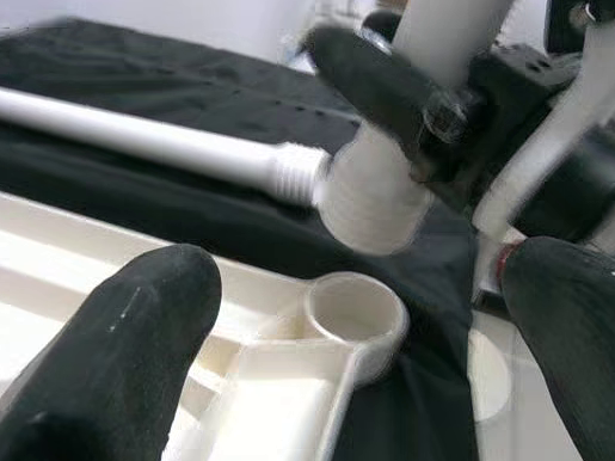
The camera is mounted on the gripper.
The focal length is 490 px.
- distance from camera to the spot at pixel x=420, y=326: 32 cm
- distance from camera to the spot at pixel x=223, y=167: 40 cm
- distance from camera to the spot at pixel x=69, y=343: 6 cm
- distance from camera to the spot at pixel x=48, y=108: 46 cm
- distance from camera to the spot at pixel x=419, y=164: 17 cm
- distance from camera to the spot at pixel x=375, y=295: 31 cm
